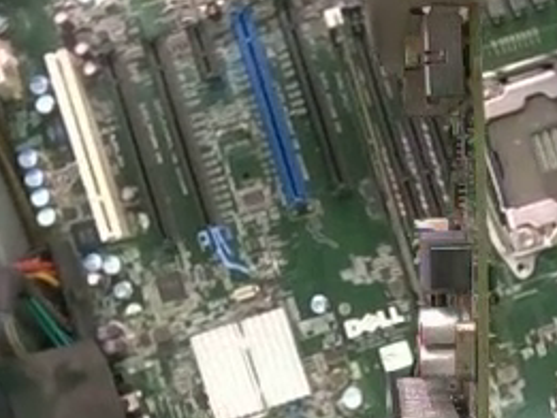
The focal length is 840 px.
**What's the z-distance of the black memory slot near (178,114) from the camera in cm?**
approximately 37.8 cm

